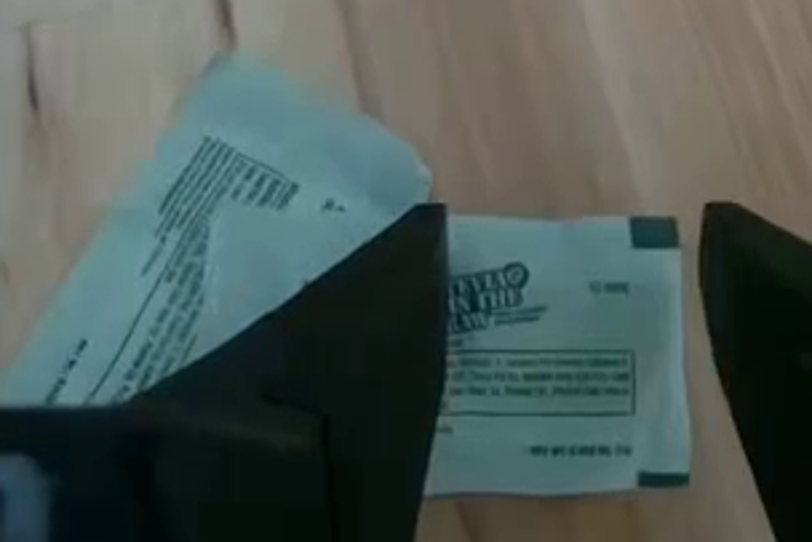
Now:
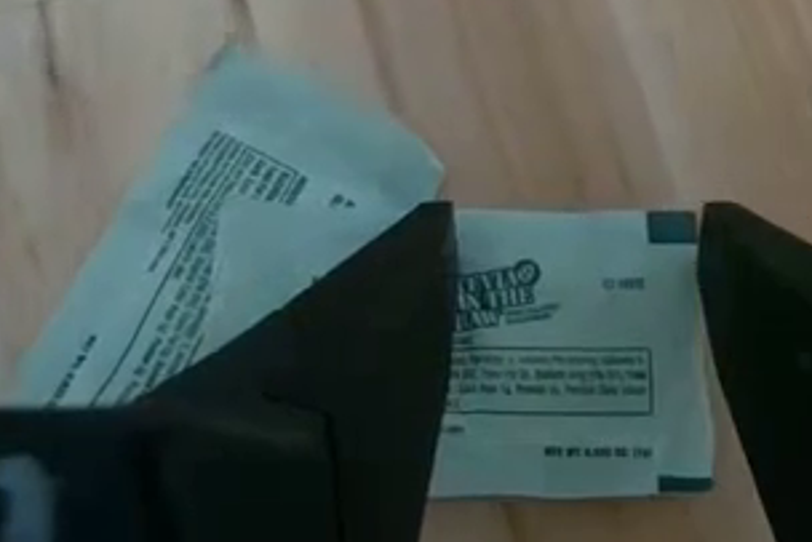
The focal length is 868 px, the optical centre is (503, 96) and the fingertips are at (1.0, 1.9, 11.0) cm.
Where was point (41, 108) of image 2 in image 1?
[20, 130]
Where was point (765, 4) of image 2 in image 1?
[740, 52]
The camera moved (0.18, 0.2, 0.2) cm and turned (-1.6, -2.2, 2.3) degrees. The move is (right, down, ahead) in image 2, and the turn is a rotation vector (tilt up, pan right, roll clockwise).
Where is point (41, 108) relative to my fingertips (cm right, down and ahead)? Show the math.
Match in image 1: (20, 130)
Lens distortion: small
With the camera's turn undone = (20, 130) rotated by (1.6, 2.2, -2.3) degrees = (64, 124)
Disparity in x = 64 - 41 = 23 px
Pixels from centre = 64 - 503 = -439 px
Depth = (focal length * move right - pixels from centre * move ahead) / disparity = (868 * 0.18 - (-439) * 0.2) / 23 = (156.24 - (-87.8)) / 23 = 244.04 / 23 = 10.6 cm
Right of the camera = (x - centre x) * depth / focal length = (41 - 503) * 10.6 / 868 = -5.6 cm
Down from the camera = (y - centre y) * depth / focal length = (108 - 96) * 10.6 / 868 = 0.1 cm
Offset = (right, down, depth) - fingertips = (-5.6, 0.1, 10.6) - (1.0, 1.9, 11.0) = (-6.6, -1.8, -0.4) cm
Would closing now pinch that exact spot? no
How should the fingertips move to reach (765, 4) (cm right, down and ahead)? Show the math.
Match in image 1: (740, 52)
Lens distortion: small, but the parallax is too slight for a reliable depth
Depth: about 12.2 cm
Right of the camera = (x - centre x) * depth / focal length = (765 - 503) * 12.2 / 868 = 3.7 cm
Down from the camera = (y - centre y) * depth / focal length = (4 - 96) * 12.2 / 868 = -1.3 cm
Offset = (right, down, depth) - fingertips = (3.7, -1.3, 12.2) - (1.0, 1.9, 11.0) = (2.7, -3.2, 1.2) cm
Would closing now pinch that exact spot? no
